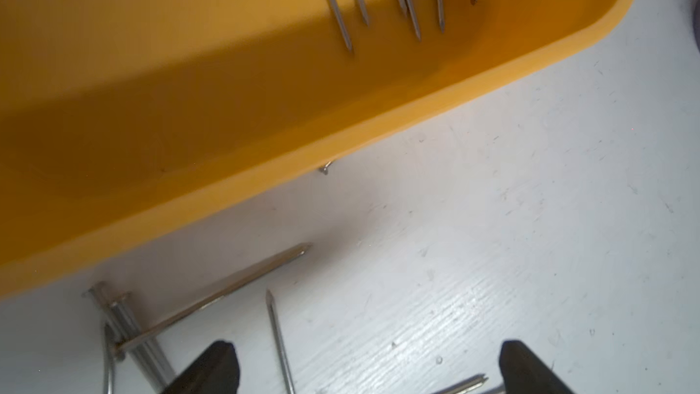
Q1. gripper to the shallow yellow plastic storage box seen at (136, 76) move?? left right up down fwd back
Options: 87 millimeters to the left, 62 millimeters up, 61 millimeters forward | 87 millimeters to the right, 62 millimeters up, 61 millimeters forward | 87 millimeters to the right, 62 millimeters down, 61 millimeters forward | 87 millimeters to the left, 62 millimeters down, 61 millimeters forward
A1. 87 millimeters to the left, 62 millimeters up, 61 millimeters forward

